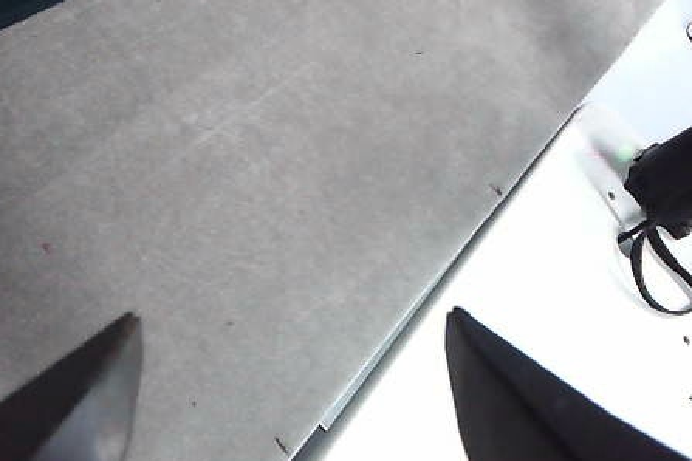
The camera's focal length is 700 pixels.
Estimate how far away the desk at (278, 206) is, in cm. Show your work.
Actual span ≈ 25.1 cm
Edges: (53, 8), (403, 316)
Span in pixels = √((403 - 53)² + (316 - 8)²) = 466 px
Depth = focal length × actual span / span in pixels = 700 × 25.1 / 466 = 37.7 cm
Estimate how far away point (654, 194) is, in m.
0.489
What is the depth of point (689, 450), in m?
0.428
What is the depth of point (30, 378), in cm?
29.3
